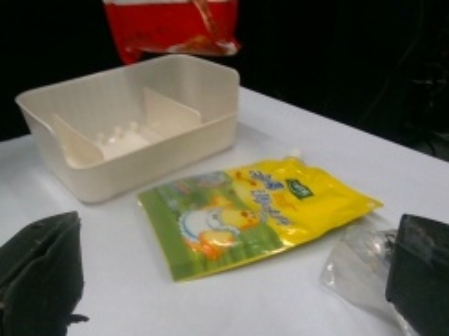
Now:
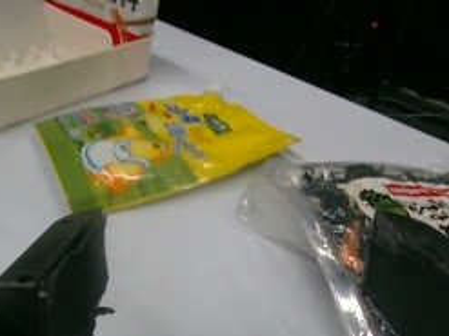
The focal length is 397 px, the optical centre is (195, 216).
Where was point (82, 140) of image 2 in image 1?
[179, 211]
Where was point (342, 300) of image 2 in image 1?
out of view
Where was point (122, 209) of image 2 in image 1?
[215, 274]
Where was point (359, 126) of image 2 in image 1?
[444, 184]
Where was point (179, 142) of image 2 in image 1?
[264, 209]
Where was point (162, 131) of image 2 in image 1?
[249, 199]
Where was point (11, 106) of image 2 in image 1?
[118, 180]
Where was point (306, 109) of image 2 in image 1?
[387, 168]
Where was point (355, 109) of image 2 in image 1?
[440, 166]
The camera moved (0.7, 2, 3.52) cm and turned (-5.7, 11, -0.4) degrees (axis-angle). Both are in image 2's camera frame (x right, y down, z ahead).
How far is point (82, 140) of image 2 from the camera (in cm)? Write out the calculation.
Same point in image 1: (179, 211)
Lens distortion: small
Without the rotation = (179, 211) rotated by (5.7, -11, 0.4) degrees = (101, 170)
Parallax in y = 170 - 140 = 30 px
Pixels from centre = 170 - 216 = -46 px
Depth = (focal length * move down - pixels from centre * move ahead) / parallax = (397 * 2 - (-46) * 3.52) / 30 = (794 - (-161.92)) / 30 = 955.92 / 30 = 31.9 cm
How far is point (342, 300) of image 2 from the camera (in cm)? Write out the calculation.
Same point in image 1: out of view, so can't triangulate
Depth by eye ~ 21.1 cm
